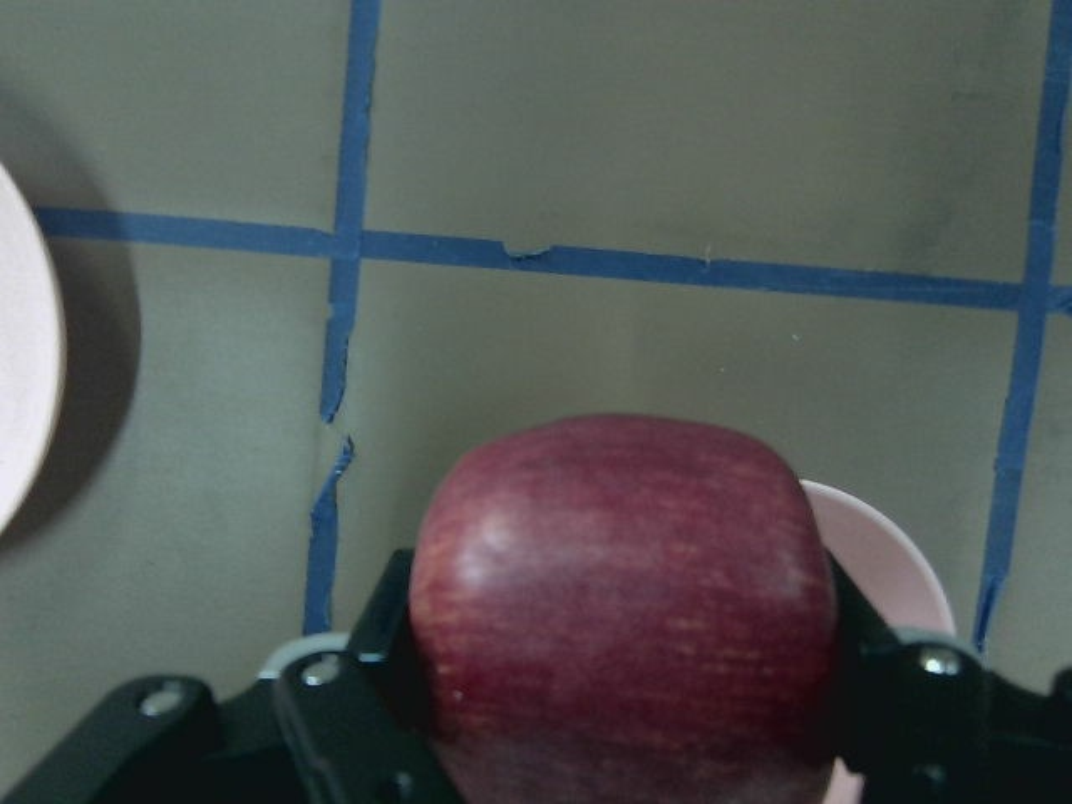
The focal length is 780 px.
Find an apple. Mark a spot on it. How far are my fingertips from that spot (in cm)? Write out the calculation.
Where the fingertips would meet: pixel (606, 589), depth ≈ 15.9 cm
Apple: pixel (623, 612), depth ≈ 11.4 cm
Forward = object depth - fingertip depth = 11.4 - 15.9 = -4.5 cm
Right of the fingertips ≈ -0.1 cm
Down from the fingertips ≈ -0.8 cm
Total distance = √(forward² + right² + down²) = √((-4.5)² + (-0.1)² + (-0.8)²) = 4.6 cm
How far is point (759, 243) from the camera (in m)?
0.277
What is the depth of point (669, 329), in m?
0.278
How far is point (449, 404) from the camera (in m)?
0.279
